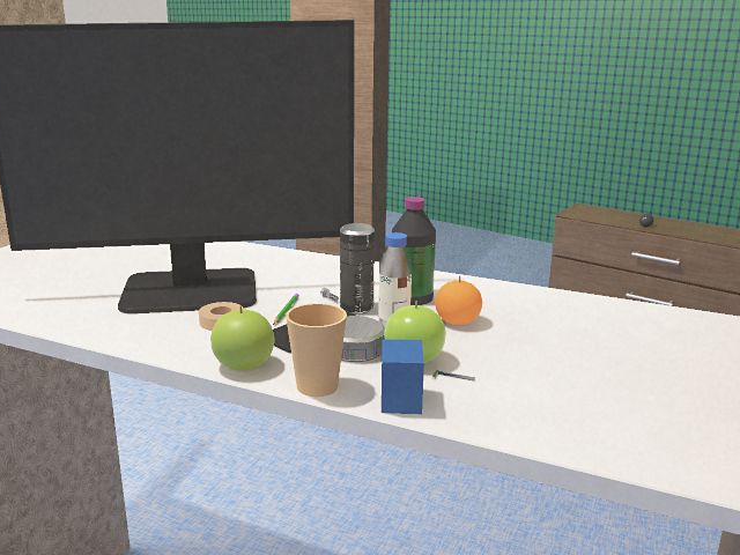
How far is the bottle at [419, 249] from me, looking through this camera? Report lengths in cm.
117.4
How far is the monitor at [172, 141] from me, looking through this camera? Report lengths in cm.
115.5
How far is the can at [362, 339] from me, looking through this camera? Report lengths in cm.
100.5
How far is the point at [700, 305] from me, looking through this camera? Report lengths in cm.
236.7
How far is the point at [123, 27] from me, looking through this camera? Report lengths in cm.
108.7
